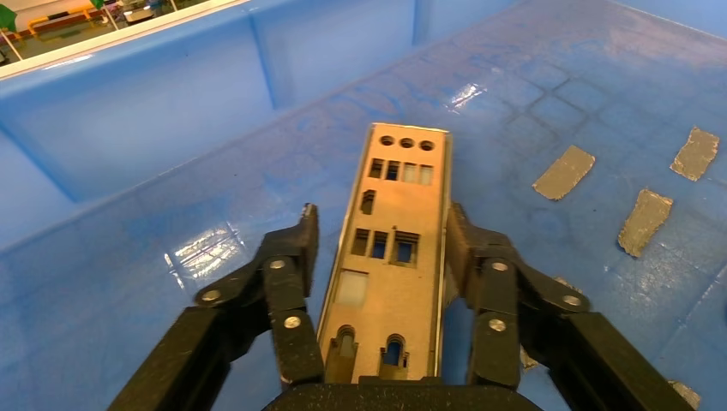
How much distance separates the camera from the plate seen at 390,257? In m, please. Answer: It's 0.165 metres away.
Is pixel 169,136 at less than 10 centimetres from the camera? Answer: no
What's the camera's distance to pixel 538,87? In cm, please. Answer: Looks like 27.8 centimetres.
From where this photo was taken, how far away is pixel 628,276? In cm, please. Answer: Approximately 18.1 centimetres.
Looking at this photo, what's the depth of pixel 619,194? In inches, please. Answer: The camera is 8.4 inches from pixel 619,194.
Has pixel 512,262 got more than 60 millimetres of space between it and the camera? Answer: yes
